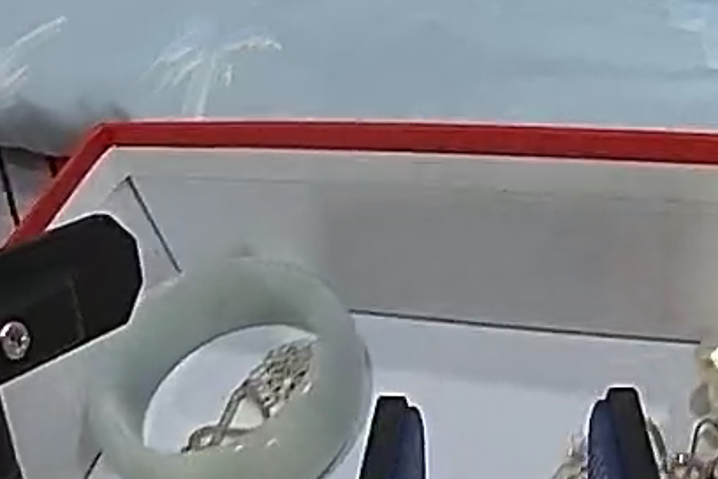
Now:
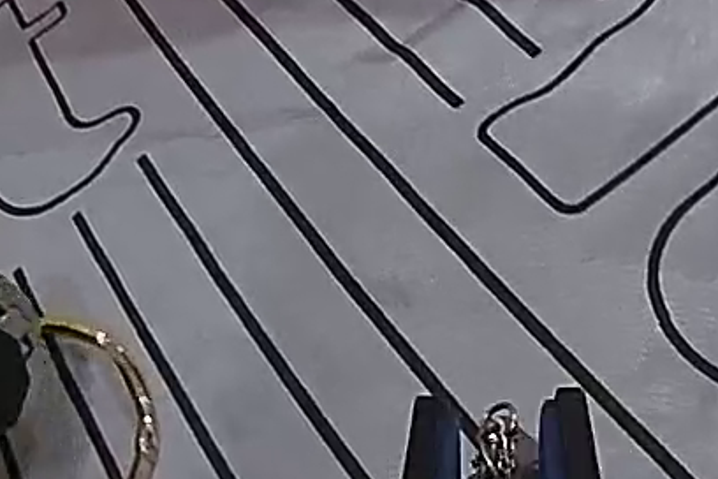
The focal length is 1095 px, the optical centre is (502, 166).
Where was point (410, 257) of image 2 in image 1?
out of view
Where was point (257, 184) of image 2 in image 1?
out of view
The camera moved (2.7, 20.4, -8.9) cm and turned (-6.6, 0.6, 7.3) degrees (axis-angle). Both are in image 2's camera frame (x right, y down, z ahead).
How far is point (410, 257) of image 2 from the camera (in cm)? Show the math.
Match in image 1: out of view, so can't triangulate
Depth: about 19.1 cm
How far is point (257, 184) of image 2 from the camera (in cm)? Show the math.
Match in image 1: out of view, so can't triangulate
Depth: about 21.3 cm
